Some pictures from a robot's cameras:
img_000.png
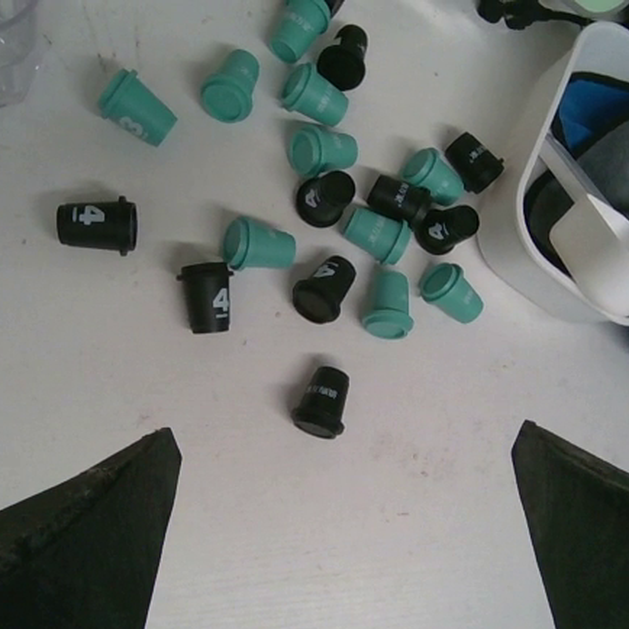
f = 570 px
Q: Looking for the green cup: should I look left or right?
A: Left
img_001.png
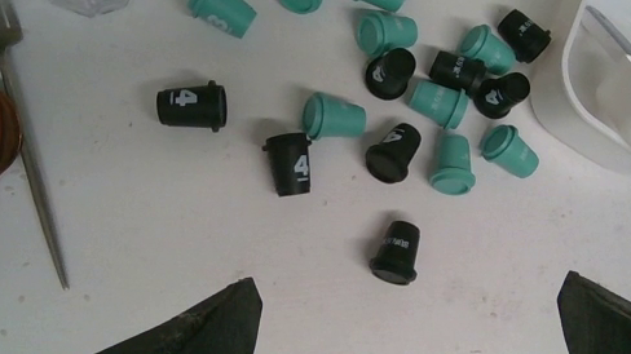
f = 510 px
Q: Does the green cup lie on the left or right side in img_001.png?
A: Right
